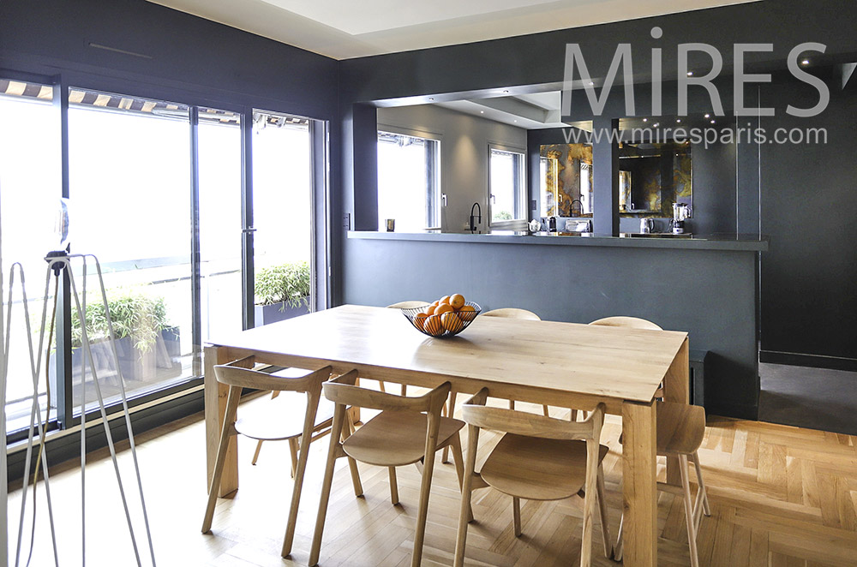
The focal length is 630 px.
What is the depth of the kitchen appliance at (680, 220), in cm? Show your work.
Opposite edges: (682, 203), (681, 234)
Actual size ≈ 31.9 cm
Size in the image = √((682 - 681)² + (234 - 203)²) = 31 px
Distance = focal length × actual size / size in the image = 630 × 31.9 / 31 = 648.3 cm
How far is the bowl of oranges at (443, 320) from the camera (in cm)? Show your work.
Opposite edges: (402, 312), (480, 312)
Actual size ≈ 35.8 cm
Size in the image = 480 - 402 = 78 px
Distance = focal length × actual size / size in the image = 630 × 35.8 / 78 = 289.2 cm
